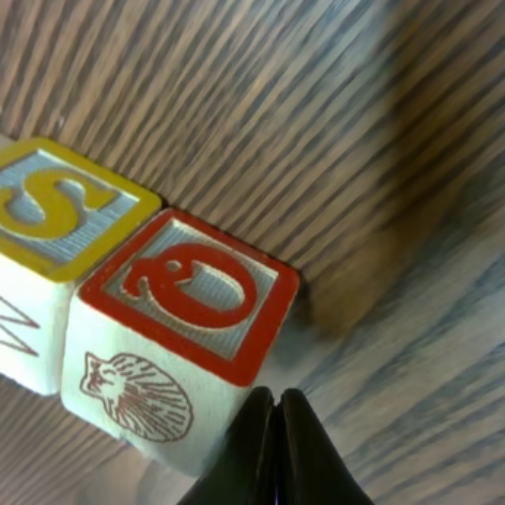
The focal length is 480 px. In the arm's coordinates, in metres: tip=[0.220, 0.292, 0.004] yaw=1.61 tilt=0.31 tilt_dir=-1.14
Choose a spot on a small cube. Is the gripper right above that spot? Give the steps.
Small cube: pixel (180, 307)
Where the gripper would land: (291, 367)
Error right in the image: about -0.014 m
Error up in the image: about 0.030 m
Image right, in the arm's axes = (cos(yaw), sin(yaw)) = (cos(1.61), sin(1.61)) = (-0.039, 0.999)
Image up, in the arm's axes = (-sin(yaw), cos(yaw)) = (-0.999, -0.039)
Move = error right * image right + error up * image up = -0.014 * (-0.039, 0.999) + 0.030 * (-0.999, -0.039) = (-0.029, -0.015) m
Goal = tip + move = (0.220, 0.292) + (-0.029, -0.015) = (0.191, 0.277) m
Distance to move = sqrt((-0.029)^2 + (-0.015)^2) = 0.033 m
Lined up (within 0.02 m)? 0.033 >= 0.02, so no
